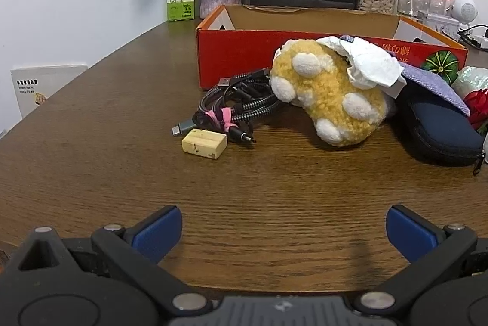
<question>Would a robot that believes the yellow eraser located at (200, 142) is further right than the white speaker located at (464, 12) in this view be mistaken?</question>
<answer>yes</answer>
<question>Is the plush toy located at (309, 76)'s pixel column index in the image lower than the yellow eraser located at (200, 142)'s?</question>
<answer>no</answer>
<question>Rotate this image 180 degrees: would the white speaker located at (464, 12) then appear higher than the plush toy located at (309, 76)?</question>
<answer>no</answer>
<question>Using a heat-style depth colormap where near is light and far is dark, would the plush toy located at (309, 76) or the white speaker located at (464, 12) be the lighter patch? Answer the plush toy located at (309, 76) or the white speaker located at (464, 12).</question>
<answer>the plush toy</answer>
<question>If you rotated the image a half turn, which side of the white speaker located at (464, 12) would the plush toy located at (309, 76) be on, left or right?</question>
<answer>right</answer>
